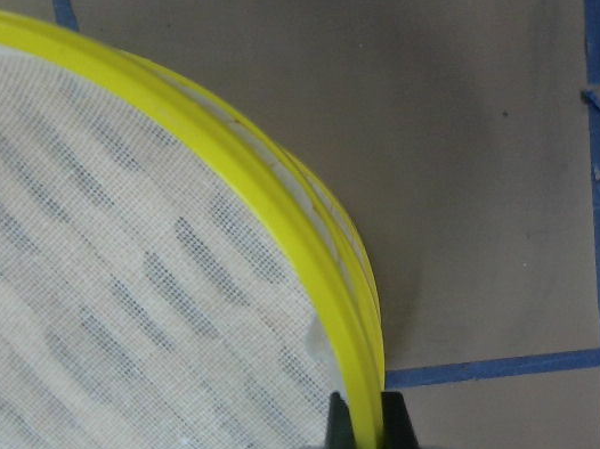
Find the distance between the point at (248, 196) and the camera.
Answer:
12.1 cm
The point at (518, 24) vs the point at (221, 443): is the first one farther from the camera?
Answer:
yes
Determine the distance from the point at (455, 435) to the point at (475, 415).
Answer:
1.5 cm
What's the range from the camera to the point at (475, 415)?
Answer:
27.3 cm
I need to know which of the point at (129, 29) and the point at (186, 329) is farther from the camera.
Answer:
the point at (129, 29)
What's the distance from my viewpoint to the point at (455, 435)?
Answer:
27.6 cm
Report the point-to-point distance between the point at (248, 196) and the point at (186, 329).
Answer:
6.9 cm
